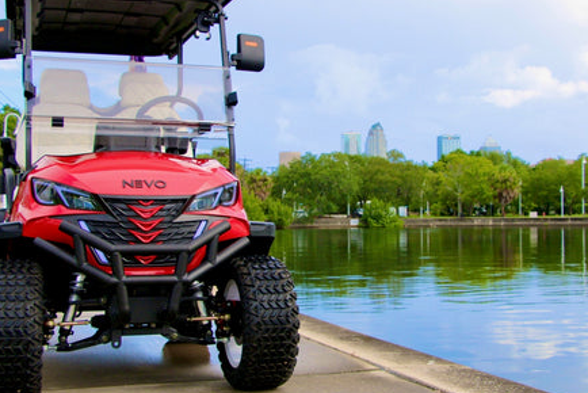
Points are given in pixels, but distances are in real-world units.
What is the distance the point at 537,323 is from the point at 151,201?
1009cm

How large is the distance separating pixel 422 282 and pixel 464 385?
1553 cm

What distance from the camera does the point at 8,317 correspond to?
5434 mm

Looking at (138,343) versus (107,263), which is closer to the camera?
(107,263)

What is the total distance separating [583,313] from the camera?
15213 millimetres

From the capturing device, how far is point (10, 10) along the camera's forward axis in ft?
22.7

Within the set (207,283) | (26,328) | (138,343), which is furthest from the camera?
(138,343)

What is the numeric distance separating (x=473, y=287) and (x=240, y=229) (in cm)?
1501

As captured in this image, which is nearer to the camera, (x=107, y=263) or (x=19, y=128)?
(x=107, y=263)

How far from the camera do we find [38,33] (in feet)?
25.3

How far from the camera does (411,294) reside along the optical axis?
18.7 meters

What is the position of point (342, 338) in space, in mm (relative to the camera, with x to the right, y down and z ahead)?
(515, 1514, 8944)

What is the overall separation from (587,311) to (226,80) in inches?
440

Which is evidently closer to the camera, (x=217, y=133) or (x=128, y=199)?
(x=128, y=199)

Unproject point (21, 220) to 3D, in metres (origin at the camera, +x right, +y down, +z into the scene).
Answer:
(-1.82, 0.16, 5.67)

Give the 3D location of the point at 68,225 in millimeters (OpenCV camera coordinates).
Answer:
(-1437, 185, 5405)

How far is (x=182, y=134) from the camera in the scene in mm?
6543

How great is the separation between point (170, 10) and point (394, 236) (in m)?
56.9

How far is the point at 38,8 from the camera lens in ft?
23.0

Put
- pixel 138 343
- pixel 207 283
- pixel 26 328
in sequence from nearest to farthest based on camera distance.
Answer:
pixel 26 328
pixel 207 283
pixel 138 343

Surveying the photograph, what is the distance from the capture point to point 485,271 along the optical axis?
24.9 m

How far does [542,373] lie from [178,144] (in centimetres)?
595

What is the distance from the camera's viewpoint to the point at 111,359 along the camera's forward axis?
25.7 feet
